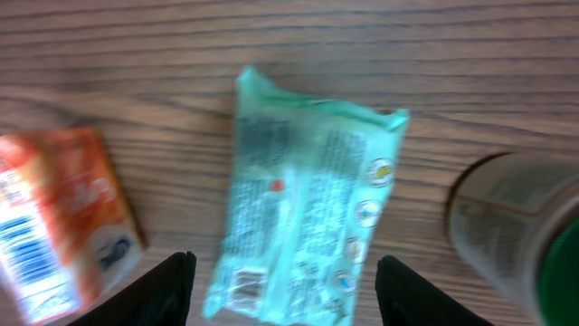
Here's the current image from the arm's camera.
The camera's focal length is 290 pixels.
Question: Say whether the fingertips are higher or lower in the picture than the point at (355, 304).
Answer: Higher.

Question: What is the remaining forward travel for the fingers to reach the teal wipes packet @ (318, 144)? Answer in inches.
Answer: Approx. 1.9in.

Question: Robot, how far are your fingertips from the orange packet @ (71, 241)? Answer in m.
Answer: Approx. 0.090m.

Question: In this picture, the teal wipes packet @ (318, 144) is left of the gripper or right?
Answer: Right.

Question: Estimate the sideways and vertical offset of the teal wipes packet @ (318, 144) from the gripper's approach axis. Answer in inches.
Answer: 0.5in right, 1.0in up.

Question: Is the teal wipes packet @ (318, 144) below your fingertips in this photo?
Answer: No.

